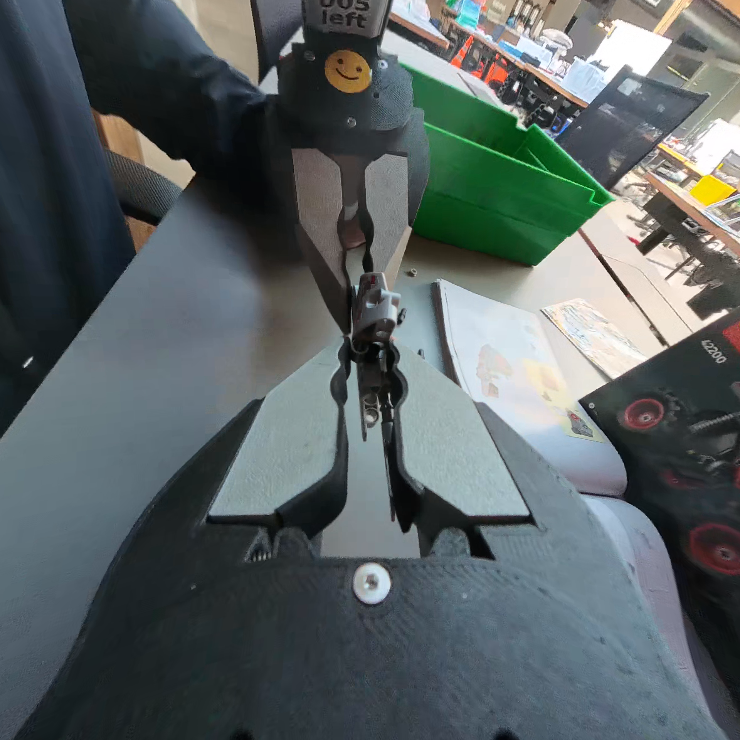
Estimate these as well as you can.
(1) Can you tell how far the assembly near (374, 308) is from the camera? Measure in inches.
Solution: 4.8 inches.
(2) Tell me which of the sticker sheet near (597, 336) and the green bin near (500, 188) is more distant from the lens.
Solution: The sticker sheet is further.
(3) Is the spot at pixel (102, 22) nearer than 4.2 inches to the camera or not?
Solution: No
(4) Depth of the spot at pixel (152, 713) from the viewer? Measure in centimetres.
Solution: Estimated at 3.8 centimetres.
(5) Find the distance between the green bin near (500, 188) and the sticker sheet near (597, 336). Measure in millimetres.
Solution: Around 204 millimetres.
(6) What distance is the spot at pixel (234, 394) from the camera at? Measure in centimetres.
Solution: The spot at pixel (234, 394) sits about 17.9 centimetres away.
